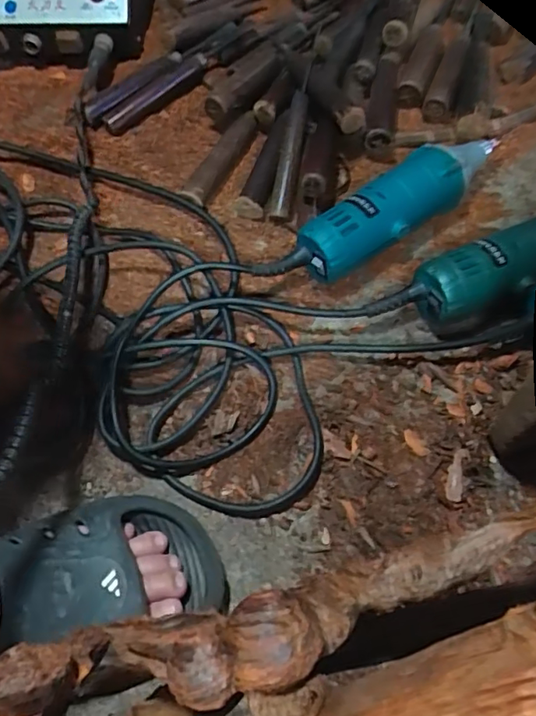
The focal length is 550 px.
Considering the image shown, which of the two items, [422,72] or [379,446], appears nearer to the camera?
[379,446]

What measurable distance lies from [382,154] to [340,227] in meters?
0.123

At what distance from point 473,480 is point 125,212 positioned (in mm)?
369

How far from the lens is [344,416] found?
16.13 inches

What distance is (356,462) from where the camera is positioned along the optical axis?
39.3 cm

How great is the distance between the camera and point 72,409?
15.98 inches

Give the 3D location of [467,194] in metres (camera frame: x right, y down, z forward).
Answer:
(0.178, -0.146, 0.495)

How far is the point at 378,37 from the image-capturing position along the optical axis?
534mm

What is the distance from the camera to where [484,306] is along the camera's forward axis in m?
0.420

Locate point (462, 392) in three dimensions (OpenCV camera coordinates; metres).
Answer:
(0.146, 0.026, 0.417)

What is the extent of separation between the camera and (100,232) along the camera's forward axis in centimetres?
48.6

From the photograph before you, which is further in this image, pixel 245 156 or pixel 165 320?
pixel 245 156

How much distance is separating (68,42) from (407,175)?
37.7 cm

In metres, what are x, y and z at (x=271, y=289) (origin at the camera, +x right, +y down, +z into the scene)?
(0.003, -0.057, 0.460)

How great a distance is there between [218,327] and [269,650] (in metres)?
0.300

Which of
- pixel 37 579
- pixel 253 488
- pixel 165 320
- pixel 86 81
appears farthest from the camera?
pixel 86 81

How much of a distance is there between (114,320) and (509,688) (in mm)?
378

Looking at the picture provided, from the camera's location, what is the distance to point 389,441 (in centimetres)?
40.3

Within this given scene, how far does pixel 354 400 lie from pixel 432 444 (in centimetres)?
6.5

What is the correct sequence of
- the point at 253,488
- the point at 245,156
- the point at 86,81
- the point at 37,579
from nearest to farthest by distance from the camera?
the point at 37,579
the point at 253,488
the point at 245,156
the point at 86,81

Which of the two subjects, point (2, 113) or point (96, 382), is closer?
point (96, 382)

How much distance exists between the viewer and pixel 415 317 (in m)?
0.449

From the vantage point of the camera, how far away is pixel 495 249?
1.351 ft
